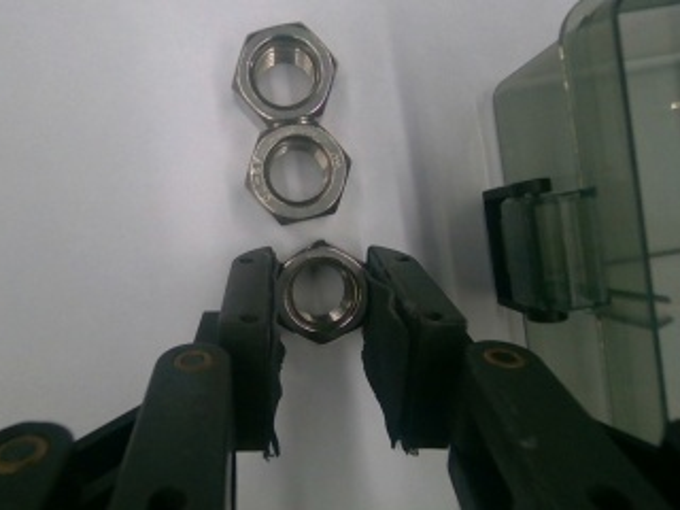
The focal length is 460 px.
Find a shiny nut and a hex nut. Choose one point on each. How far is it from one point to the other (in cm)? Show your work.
Shiny nut: at (307, 139), depth ~ 9.8 cm
Hex nut: at (287, 43), depth ~ 9.9 cm
Difference across the image ~ 2.1 cm
Depth difference = 9.9 - 9.8 = 0.1 cm
Total distance = sqrt(difference across the image**2 + depth difference**2) = sqrt(2.1**2 + 0.1**2) = 2.1 cm
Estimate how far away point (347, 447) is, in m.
0.11
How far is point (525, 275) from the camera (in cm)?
8.6
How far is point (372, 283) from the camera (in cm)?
8.9
